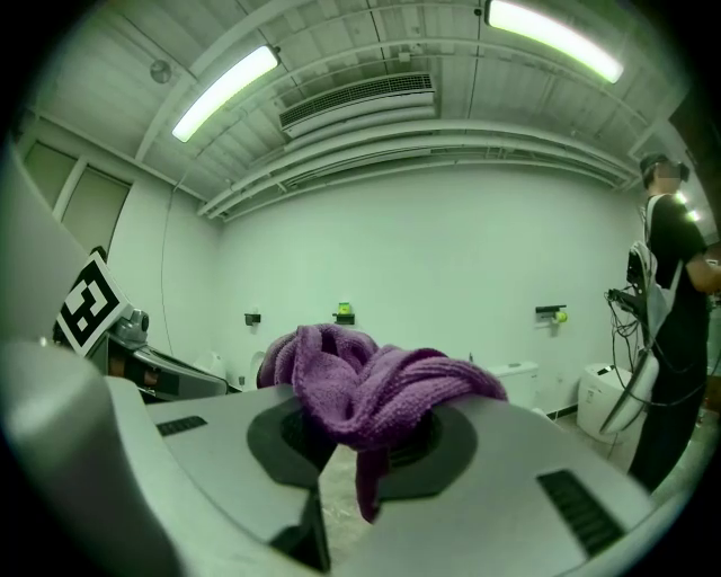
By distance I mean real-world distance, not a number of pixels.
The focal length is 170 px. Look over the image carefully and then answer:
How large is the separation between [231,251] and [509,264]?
3.617 m

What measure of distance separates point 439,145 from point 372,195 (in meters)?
0.960

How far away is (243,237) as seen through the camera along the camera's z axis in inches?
88.97

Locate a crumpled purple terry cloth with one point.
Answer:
(371, 388)

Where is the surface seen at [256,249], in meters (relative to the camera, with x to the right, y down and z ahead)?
(-1.448, -0.548, 2.116)

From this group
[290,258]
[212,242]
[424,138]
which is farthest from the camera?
[212,242]

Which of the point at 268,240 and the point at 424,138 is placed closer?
the point at 424,138

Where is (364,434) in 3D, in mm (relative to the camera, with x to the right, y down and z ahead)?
(2, 68, 66)

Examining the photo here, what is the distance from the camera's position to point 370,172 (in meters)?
1.743

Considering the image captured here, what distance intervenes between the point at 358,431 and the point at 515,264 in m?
1.945

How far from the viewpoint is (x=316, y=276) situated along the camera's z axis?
5.808ft

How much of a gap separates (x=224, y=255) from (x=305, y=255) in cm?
170.5

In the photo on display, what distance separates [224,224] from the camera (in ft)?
8.284

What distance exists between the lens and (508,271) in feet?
4.294

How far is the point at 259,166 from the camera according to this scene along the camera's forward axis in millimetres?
1702

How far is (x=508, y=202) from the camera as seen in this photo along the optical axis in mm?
1393

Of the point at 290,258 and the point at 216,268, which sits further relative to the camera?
the point at 216,268

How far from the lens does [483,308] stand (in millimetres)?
1323
